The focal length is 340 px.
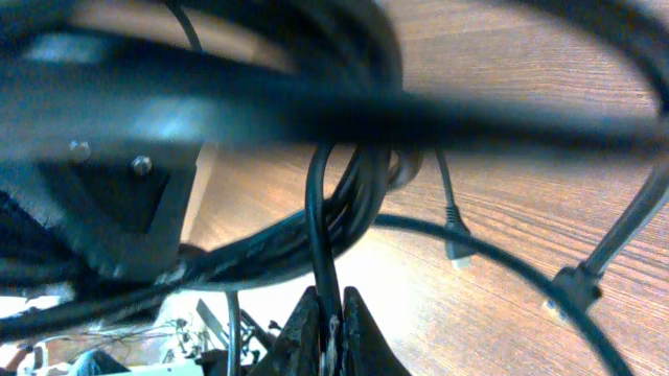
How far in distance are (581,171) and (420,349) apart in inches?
11.05

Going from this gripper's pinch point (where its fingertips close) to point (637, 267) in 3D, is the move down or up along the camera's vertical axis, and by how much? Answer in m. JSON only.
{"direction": "down", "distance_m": 0.040}

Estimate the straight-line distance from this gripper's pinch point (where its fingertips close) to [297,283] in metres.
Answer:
0.55

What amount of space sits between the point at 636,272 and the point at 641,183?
0.278 feet

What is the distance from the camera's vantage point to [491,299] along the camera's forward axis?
38.8 cm

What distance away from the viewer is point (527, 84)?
421mm

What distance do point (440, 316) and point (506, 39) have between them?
379 mm

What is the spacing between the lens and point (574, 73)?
0.39 metres

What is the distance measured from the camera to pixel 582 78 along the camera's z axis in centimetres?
38.0

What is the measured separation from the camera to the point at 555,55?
16.01 inches

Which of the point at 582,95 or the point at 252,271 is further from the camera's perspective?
the point at 582,95

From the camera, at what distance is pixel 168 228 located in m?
0.11

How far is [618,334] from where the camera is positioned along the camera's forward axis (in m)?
0.31

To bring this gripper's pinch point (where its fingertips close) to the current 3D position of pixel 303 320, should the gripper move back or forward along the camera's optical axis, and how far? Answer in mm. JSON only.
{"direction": "back", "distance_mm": 22}

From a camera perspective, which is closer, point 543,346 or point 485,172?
point 543,346

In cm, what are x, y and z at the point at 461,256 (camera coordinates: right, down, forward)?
(16.3, 8.8, 42.5)

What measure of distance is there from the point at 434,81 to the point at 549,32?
0.16 m

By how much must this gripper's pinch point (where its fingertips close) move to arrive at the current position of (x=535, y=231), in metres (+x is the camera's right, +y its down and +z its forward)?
(0.227, 0.015, 0.280)

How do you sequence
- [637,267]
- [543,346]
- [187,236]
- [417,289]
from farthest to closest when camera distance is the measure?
[187,236]
[417,289]
[543,346]
[637,267]

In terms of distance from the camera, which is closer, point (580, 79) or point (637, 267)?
point (637, 267)

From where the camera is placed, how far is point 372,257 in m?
0.52

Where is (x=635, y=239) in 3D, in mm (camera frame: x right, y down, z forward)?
(285, 50, 316)

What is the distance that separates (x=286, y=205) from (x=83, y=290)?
0.61 meters

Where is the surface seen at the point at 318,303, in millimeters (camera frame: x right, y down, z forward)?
(-3, 29, 84)

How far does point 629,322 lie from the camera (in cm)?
30.4

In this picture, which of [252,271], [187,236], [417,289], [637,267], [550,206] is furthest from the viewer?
[187,236]

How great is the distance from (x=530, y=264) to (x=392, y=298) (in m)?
0.19
